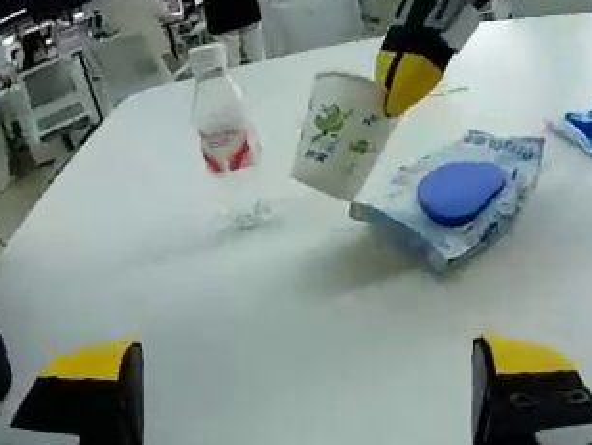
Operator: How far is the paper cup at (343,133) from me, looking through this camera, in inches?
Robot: 11.2 inches.
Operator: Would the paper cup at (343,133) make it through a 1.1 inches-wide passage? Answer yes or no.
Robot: No.
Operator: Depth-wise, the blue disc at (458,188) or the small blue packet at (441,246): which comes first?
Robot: The small blue packet.
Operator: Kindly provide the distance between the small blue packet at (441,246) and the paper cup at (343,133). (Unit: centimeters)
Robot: 11.7 centimeters.
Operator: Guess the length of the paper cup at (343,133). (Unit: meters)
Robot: 0.088 meters.
